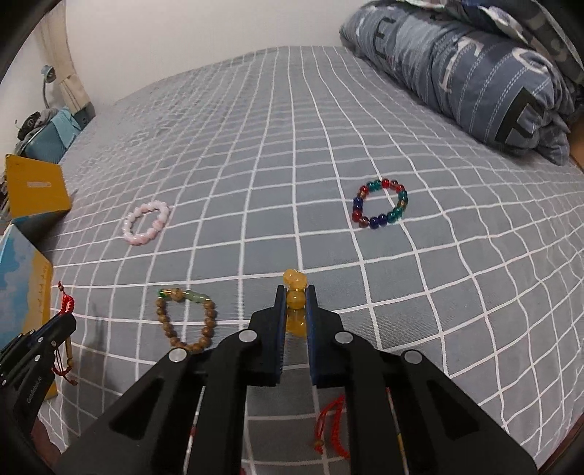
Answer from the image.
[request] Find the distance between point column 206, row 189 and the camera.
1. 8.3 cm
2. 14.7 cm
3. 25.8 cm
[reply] 3
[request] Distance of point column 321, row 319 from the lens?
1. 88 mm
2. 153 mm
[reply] 1
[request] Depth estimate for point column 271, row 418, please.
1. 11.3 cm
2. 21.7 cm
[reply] 1
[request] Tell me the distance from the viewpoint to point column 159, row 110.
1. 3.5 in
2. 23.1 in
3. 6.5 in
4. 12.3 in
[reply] 2
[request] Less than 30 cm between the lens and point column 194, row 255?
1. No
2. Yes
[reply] 2
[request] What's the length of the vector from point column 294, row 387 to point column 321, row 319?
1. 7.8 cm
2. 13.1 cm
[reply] 1
